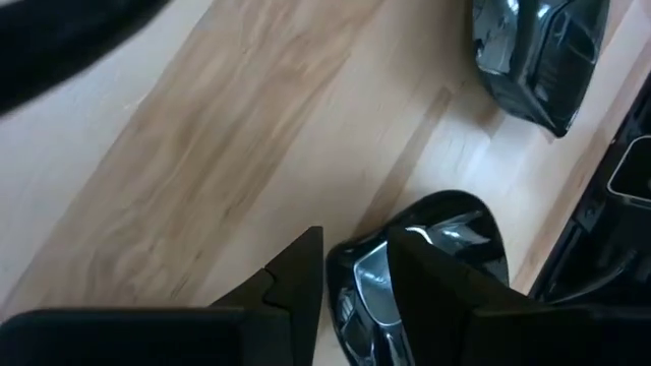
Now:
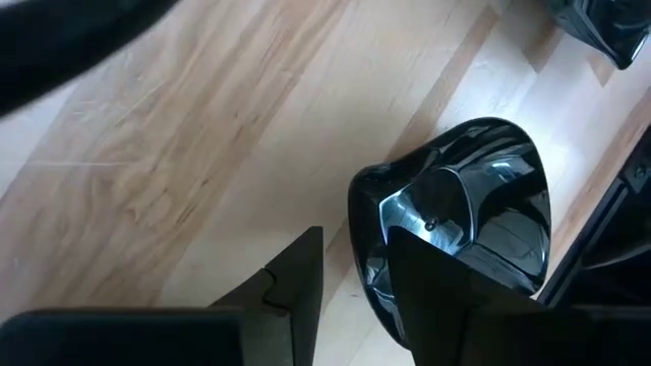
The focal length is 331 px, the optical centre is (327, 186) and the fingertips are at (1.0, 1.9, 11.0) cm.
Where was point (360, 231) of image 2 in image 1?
[337, 291]
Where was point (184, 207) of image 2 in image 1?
[178, 280]
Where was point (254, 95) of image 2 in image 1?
[242, 178]
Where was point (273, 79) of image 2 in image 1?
[258, 163]
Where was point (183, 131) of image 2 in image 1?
[177, 215]
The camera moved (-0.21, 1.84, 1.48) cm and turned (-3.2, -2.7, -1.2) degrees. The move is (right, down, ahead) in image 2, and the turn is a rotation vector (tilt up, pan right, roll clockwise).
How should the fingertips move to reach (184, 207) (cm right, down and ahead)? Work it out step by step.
Same point in image 1: (178, 280)
Lens distortion: small
With the camera's turn undone = (178, 280) rotated by (3.2, 2.7, 1.2) degrees = (197, 256)
Disparity in y = 256 − 207 = 49 px
Pixels from centre = 256 − 186 = 70 px
Depth = (focal length × move down − pixels from centre × move ahead) / disparity = (331 × 1.84 − 70 × 1.48) / 49 = (609.04 − 103.6) / 49 = 505.44 / 49 = 10.3 cm
Right of the camera = (x − centre x) × depth / focal length = (184 − 327) × 10.3 / 331 = -4.4 cm
Down from the camera = (y − centre y) × depth / focal length = (207 − 186) × 10.3 / 331 = 0.7 cm
Offset = (right, down, depth) − fingertips = (-4.4, 0.7, 10.3) − (1.0, 1.9, 11.0) = (-5.4, -1.2, -0.7) cm
Would the fingertips close on that exact spot? no
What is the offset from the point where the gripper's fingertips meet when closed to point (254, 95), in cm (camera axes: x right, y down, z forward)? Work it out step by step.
Same point in image 1: (242, 178)
Lens distortion: small
With the camera's turn undone = (242, 178) rotated by (3.2, 2.7, 1.2) degrees = (259, 158)
Disparity in y = 158 − 95 = 63 px
Pixels from centre = 158 − 186 = -28 px
Depth = (focal length × move down − pixels from centre × move ahead) / disparity = (331 × 1.84 − (-28) × 1.48) / 63 = (609.04 − (-41.44)) / 63 = 650.48 / 63 = 10.3 cm
Right of the camera = (x − centre x) × depth / focal length = (254 − 327) × 10.3 / 331 = -2.3 cm
Down from the camera = (y − centre y) × depth / focal length = (95 − 186) × 10.3 / 331 = -2.8 cm
Offset = (right, down, depth) − fingertips = (-2.3, -2.8, 10.3) − (1.0, 1.9, 11.0) = (-3.3, -4.7, -0.7) cm
Would the fingertips close on that exact spot? no
